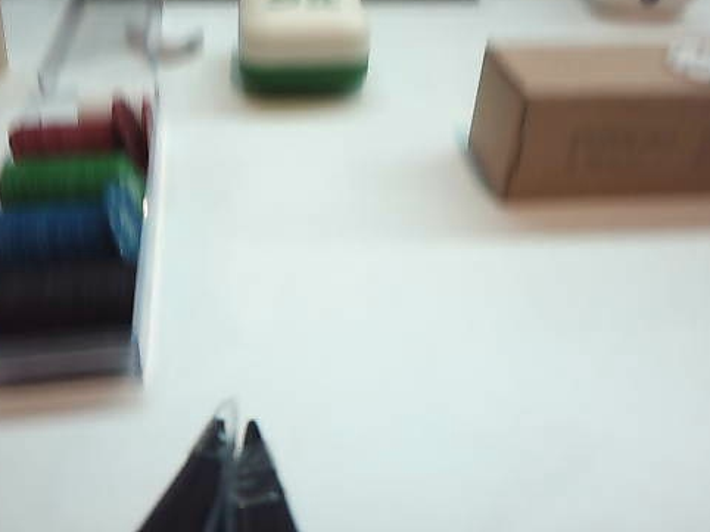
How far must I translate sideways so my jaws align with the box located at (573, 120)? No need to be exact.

right by 6 inches

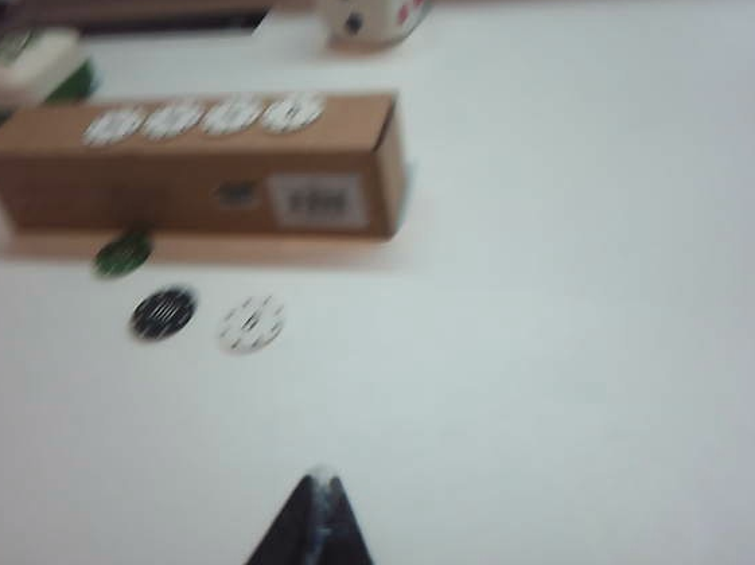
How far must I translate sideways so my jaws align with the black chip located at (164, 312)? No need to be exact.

left by 5 inches

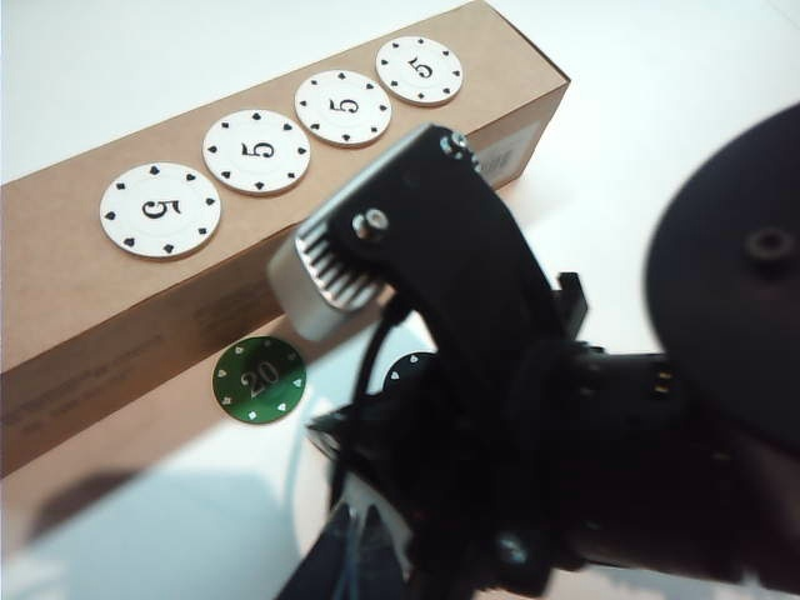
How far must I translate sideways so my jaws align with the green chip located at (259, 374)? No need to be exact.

left by 2 inches

